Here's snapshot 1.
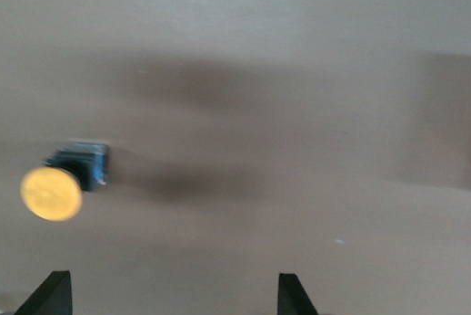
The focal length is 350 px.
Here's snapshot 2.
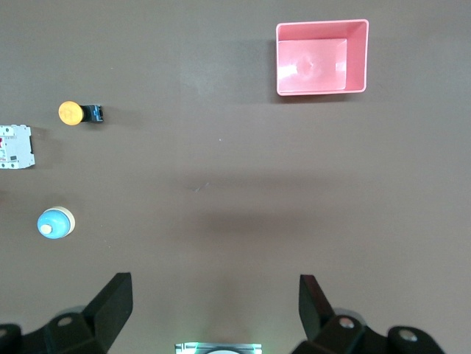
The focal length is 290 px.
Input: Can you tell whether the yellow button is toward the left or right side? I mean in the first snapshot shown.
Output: left
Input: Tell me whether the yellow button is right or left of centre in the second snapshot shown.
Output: left
